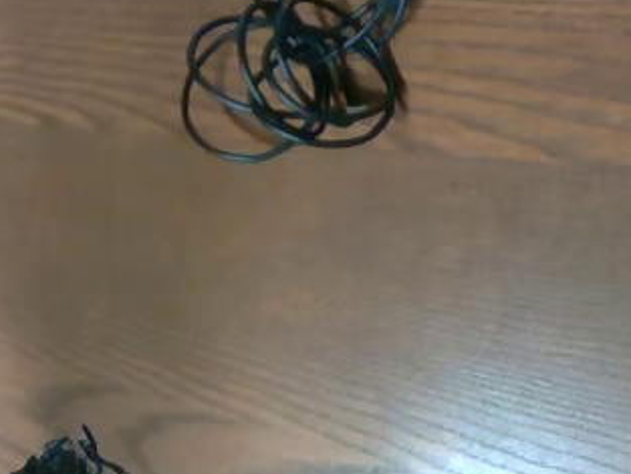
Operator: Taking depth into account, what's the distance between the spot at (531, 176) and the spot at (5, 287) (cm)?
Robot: Approx. 42.6cm.
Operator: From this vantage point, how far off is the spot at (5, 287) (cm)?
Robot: Approx. 55.5cm.
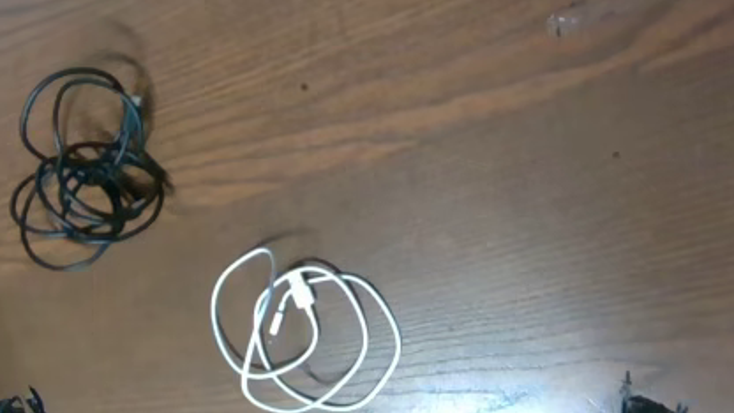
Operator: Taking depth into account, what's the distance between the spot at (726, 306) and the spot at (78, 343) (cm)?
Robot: Approx. 49.4cm.
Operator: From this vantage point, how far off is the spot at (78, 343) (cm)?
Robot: Approx. 48.8cm.
